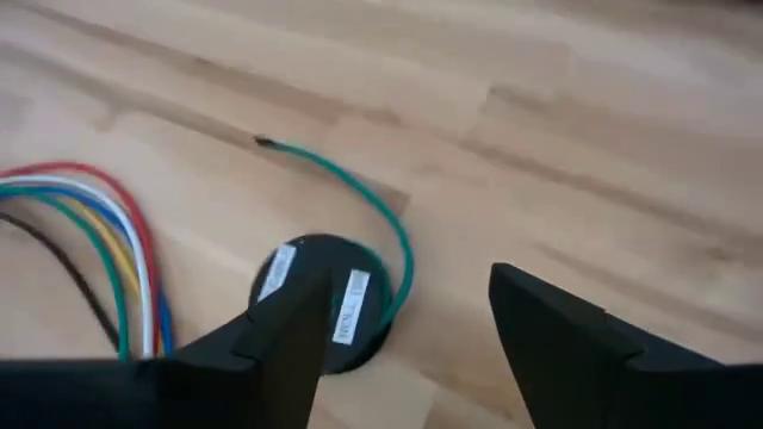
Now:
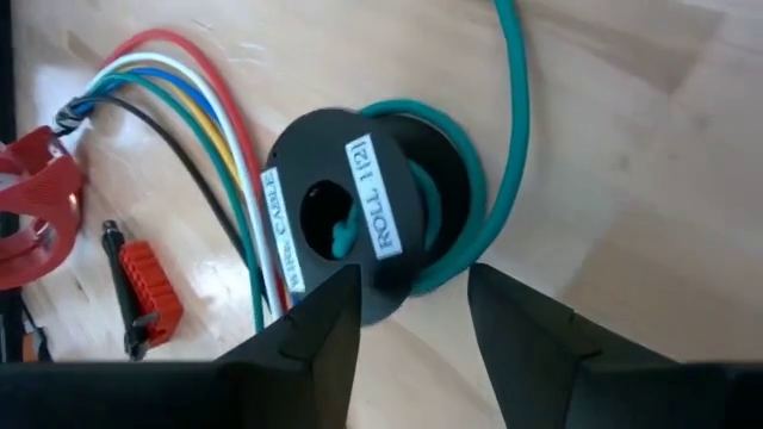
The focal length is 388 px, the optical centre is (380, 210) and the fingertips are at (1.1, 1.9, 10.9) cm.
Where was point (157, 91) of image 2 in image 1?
[60, 208]
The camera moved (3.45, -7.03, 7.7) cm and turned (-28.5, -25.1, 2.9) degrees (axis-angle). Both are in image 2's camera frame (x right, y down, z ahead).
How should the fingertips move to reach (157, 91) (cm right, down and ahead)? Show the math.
Match in image 1: (60, 208)
Lens distortion: small
Corrected for the turn = (60, 208) rotated by (28.5, 25.1, -2.9) degrees = (259, 30)
Parallax in x = 259 - 157 = 102 px
Pixels from centre = 259 - 380 = -121 px
Depth = (focal length * move right - pixels from centre * move ahead) / parallax = (388 * 3.45 - (-121) * 7.7) / 102 = (1338.6 - (-931.7)) / 102 = 2270.3 / 102 = 22.3 cm
Right of the camera ≈ -12.9 cm
Down from the camera ≈ -7.0 cm
Offset = (right, down, depth) - fingertips = (-12.9, -7.0, 22.3) - (1.1, 1.9, 10.9) = (-14.0, -8.9, 11.4) cm
Between the fingers? no
